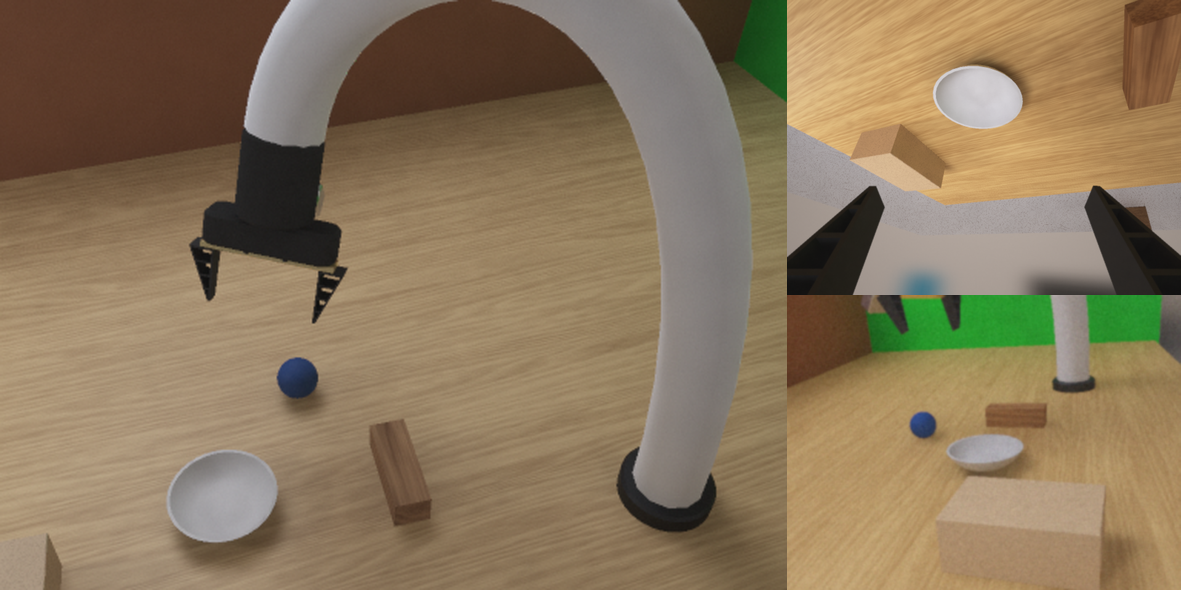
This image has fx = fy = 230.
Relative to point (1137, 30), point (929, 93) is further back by twelve centimetres.
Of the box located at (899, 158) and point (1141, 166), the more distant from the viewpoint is point (1141, 166).
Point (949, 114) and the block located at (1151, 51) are twenty-one centimetres apart.
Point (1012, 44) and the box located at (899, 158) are twenty-two centimetres apart.
